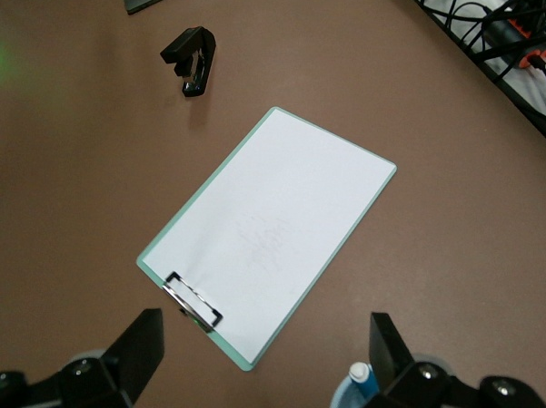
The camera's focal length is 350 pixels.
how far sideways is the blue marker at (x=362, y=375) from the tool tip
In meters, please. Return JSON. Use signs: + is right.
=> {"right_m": 0.06}
